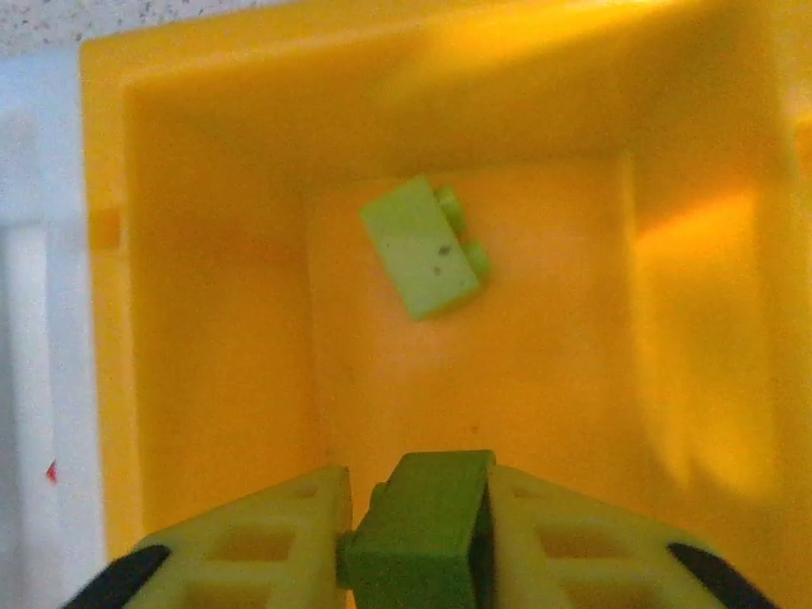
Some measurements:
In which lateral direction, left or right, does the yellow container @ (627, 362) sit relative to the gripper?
Hmm, right.

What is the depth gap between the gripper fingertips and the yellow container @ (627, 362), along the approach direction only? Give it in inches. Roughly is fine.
It's 2 inches.

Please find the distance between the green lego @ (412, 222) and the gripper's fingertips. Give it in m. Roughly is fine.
Something like 0.06 meters.

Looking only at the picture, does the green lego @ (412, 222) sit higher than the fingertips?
Yes.

